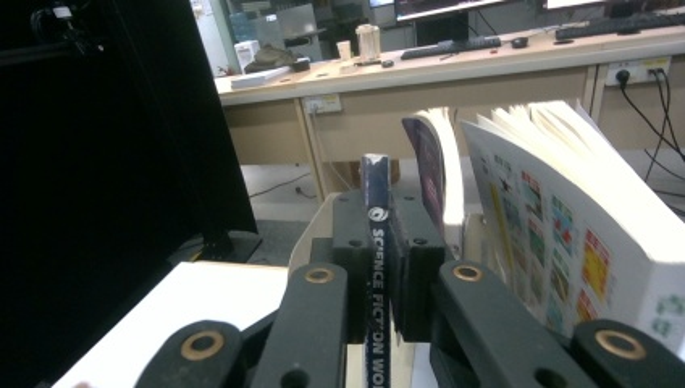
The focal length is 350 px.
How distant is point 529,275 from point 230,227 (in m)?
1.65

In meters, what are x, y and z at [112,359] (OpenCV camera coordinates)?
(-0.308, 0.221, 0.466)

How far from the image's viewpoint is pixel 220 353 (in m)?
0.05

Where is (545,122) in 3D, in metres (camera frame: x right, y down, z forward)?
(0.134, -0.048, 0.232)

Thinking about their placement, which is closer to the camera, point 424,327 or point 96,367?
point 424,327

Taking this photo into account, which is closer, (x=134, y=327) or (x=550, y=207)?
(x=550, y=207)

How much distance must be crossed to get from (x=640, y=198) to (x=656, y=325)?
5.0 centimetres

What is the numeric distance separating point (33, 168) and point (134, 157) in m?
0.38

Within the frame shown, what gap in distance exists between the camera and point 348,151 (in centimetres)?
173.0

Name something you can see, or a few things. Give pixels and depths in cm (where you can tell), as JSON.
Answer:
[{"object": "thin blue magazine", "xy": [375, 243]}, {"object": "long wooden desk", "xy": [451, 73], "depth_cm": 138.5}]

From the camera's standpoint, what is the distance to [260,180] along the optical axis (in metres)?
2.56

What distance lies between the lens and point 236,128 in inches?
72.76

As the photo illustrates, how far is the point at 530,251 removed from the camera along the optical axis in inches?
9.75

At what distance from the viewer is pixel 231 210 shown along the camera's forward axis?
5.637 feet

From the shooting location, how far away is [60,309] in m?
1.19

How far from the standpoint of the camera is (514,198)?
0.24m

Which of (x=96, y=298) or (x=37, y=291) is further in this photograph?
(x=96, y=298)

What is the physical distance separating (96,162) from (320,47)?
3.46m
